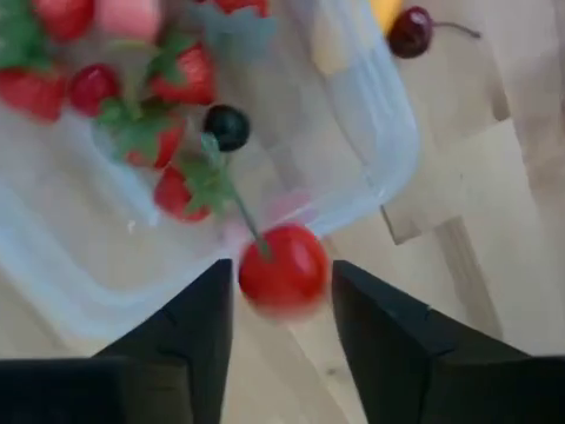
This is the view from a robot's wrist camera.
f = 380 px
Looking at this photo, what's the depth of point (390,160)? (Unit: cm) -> 22.7 centimeters.
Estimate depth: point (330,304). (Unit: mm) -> 260 millimeters.
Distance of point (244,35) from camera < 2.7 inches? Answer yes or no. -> No.
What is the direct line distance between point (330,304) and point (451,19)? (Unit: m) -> 0.180 meters.
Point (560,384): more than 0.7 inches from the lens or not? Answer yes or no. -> Yes.
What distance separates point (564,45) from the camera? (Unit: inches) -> 8.5 inches.
